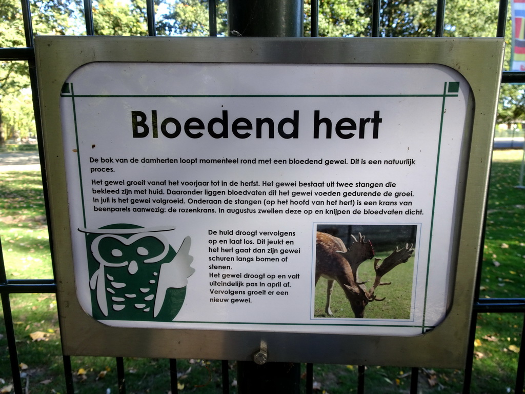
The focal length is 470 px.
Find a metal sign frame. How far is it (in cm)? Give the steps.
Location: (281, 52)
Opposite edges: (51, 200), (485, 191)
Span in the image = sqrt((485 - 51)**2 + (200 - 191)**2) = 434 px
Real span ~ 31.0 cm
Distance = focal length * real span / span in the image = 470 * 31.0 / 434 = 33.6 cm
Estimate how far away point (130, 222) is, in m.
0.342
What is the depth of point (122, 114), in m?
0.329
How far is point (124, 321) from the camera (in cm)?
36.0
